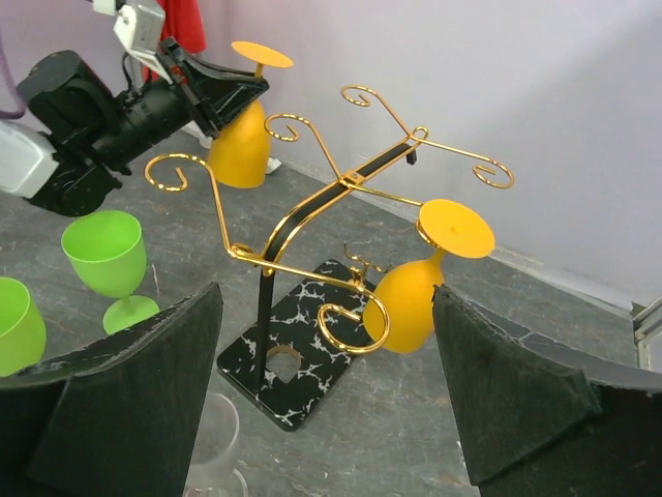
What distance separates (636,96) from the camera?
543 mm

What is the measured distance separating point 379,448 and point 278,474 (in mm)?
126

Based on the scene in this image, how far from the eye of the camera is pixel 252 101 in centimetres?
49.8

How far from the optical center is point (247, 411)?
1.668ft

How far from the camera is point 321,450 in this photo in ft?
1.601

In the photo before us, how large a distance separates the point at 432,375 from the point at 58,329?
525mm

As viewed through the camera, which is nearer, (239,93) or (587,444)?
(587,444)

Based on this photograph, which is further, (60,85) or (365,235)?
(365,235)

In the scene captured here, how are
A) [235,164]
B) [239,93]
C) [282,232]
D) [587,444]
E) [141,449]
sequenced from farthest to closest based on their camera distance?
[235,164] > [239,93] > [282,232] > [141,449] > [587,444]

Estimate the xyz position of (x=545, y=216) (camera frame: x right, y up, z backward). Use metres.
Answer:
(0.377, 0.058, -0.704)

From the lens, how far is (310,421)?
510 mm

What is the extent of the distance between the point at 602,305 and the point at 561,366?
81.0cm

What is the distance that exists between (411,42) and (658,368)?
0.671 meters

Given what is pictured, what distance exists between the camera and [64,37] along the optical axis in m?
0.781

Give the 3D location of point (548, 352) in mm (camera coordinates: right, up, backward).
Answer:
(46, -22, -85)

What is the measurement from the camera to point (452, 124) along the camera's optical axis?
2.204 feet

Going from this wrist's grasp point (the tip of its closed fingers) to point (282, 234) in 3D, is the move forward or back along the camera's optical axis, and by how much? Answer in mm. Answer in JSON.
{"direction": "forward", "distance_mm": 198}

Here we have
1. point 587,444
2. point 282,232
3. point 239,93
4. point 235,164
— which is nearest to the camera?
point 587,444

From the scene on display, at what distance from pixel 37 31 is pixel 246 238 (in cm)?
54.7

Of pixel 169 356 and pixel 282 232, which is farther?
pixel 282 232

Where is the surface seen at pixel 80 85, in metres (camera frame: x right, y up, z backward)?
(-0.230, 0.151, -0.367)

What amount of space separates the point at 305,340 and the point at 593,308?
21.11 inches

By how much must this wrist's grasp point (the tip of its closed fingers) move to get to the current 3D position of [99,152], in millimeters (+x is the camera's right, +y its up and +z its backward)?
(-242, 119, -274)

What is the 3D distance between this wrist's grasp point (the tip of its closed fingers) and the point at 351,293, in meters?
0.494

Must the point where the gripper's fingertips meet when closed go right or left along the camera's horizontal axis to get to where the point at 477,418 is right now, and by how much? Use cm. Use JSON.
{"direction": "right", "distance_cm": 4.0}

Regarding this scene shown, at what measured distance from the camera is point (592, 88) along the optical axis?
55.8cm

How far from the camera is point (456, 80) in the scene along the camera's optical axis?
0.628 meters
